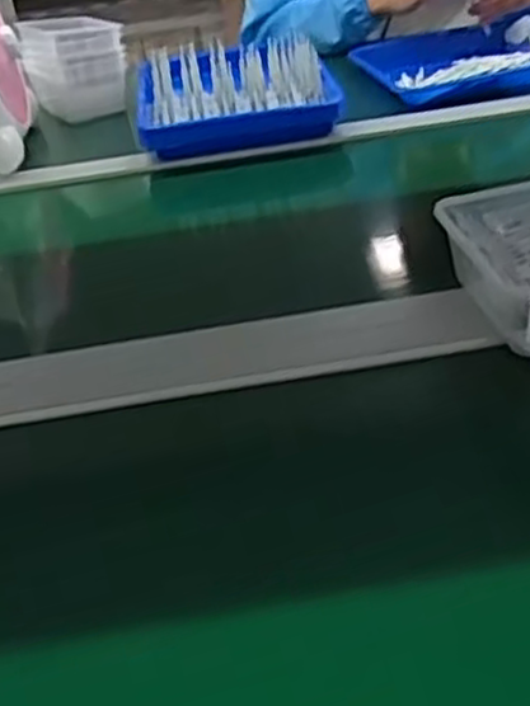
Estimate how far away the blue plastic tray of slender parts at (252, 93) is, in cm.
113.4
